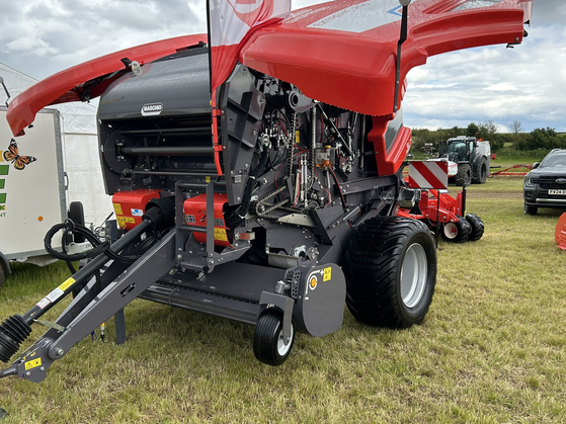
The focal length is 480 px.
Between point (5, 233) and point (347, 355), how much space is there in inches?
171

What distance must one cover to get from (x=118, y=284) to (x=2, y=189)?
10.9 feet

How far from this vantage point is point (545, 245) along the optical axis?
25.2 ft

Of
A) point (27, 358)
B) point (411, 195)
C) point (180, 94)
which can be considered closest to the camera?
point (27, 358)

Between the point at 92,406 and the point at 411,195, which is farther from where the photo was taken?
the point at 411,195

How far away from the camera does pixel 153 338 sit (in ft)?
13.4

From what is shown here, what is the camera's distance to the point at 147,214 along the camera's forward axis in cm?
380

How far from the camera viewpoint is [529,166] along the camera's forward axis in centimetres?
2369

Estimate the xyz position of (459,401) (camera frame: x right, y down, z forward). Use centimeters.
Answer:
(114, 123, 315)

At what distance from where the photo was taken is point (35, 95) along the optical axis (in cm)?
416

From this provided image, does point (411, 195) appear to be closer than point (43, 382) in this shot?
No

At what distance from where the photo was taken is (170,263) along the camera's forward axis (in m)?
3.52

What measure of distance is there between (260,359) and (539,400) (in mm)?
1812

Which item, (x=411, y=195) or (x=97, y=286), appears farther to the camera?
(x=411, y=195)

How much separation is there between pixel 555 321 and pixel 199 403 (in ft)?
10.9

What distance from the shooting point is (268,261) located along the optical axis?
13.1ft

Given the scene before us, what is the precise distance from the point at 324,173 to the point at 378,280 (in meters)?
1.00

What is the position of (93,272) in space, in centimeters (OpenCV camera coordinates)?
(-136, 44, 347)

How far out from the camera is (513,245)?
304 inches

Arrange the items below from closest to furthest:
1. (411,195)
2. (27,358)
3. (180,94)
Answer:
(27,358) → (180,94) → (411,195)

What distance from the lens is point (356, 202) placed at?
4.70 m

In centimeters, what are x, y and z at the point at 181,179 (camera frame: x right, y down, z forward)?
(-86, -28, 411)

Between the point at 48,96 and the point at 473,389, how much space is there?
405 centimetres
